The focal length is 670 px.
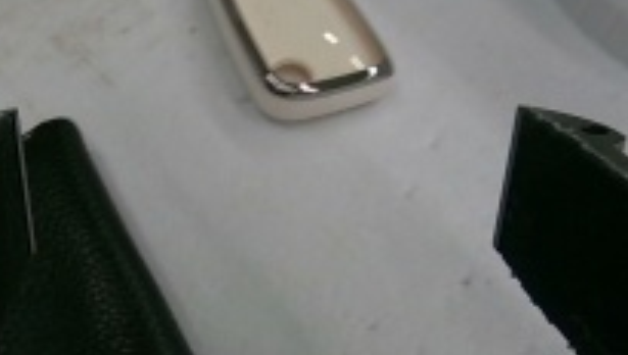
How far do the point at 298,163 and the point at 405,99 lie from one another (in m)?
0.040

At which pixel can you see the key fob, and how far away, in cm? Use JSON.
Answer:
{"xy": [298, 29], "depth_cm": 19.9}

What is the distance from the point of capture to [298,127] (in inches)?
7.69

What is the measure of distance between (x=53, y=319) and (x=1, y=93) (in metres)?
0.082

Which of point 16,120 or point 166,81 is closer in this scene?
point 16,120

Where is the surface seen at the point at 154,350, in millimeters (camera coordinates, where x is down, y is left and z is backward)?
(37, 34, -139)

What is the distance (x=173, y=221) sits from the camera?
0.569 feet

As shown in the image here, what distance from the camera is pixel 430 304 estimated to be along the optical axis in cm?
17.2

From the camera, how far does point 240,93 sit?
7.83 inches

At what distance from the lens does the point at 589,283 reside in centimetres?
9.6

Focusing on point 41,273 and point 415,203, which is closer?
point 41,273

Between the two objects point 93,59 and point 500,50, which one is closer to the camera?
point 93,59

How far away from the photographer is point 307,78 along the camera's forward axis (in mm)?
188

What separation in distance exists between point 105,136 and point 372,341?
0.092 meters

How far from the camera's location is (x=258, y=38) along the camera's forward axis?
194mm

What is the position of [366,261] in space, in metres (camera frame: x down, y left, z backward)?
(0.022, -0.013, -0.176)

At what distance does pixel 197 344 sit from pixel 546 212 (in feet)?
0.290

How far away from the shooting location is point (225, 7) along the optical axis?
7.77 inches
